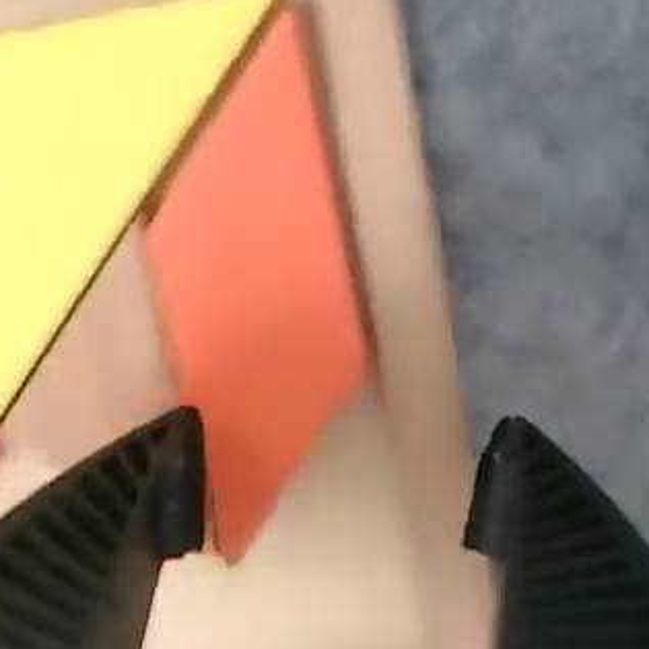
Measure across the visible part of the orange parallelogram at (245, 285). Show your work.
Real span: about 2.7 cm
Opposite edges: (157, 303), (355, 264)
Apparent span = sqrt((355 - 157)^2 + (303 - 264)^2) = 202 px
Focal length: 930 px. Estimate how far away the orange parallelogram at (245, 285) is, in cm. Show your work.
Distance from the camera = focal length * real span / apparent span = 930 * 2.7 / 202 = 12.4 cm
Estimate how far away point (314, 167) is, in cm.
12.3
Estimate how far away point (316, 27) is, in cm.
12.2
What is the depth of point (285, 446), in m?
0.127
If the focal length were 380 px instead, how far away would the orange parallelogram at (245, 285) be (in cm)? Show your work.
Distance from the camera = focal length * real span / apparent span = 380 * 2.7 / 202 = 5.1 cm
